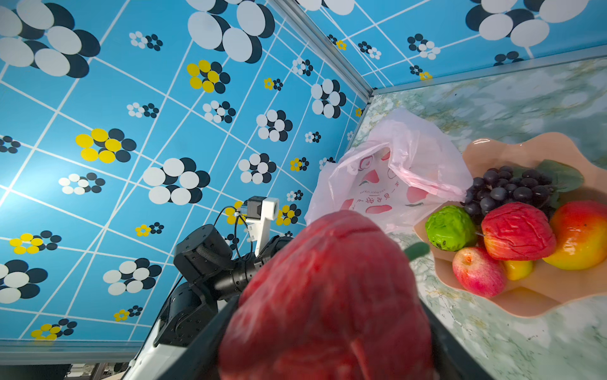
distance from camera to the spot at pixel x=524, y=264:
283 mm
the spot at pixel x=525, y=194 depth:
279 mm
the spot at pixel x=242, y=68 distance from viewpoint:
610 mm
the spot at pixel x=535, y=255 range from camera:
245 mm
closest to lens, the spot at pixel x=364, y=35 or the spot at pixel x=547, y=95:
the spot at pixel x=547, y=95
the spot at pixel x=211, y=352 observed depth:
63 mm
